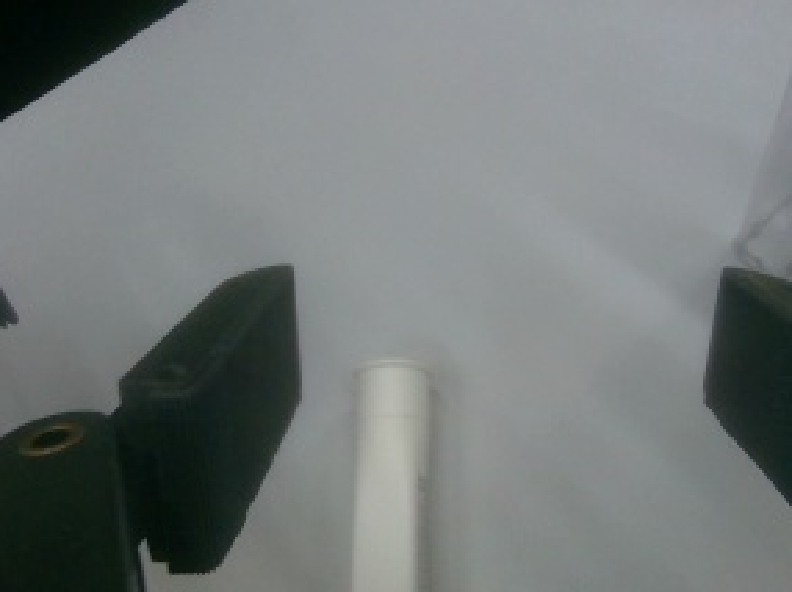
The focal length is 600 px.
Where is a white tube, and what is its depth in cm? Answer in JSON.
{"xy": [389, 560], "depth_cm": 16.7}
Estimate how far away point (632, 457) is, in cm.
18.7
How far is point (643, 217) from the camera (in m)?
0.230
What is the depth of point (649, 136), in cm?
24.9
